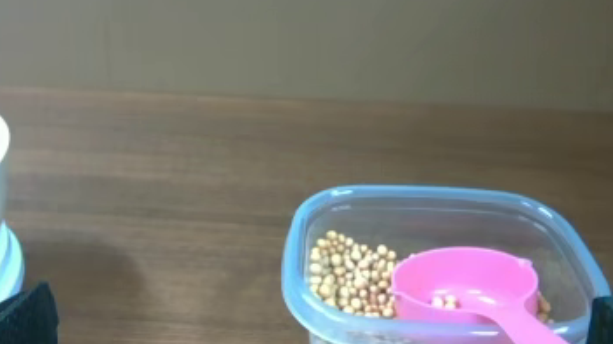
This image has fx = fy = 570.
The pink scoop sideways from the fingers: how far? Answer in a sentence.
The arm's lateral step to align the jaws with the pink scoop is 8.2 cm right.
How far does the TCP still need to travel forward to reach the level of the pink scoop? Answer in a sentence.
Projected onto the approach axis, the distance from the fingertips to the pink scoop comes to 17.4 cm.
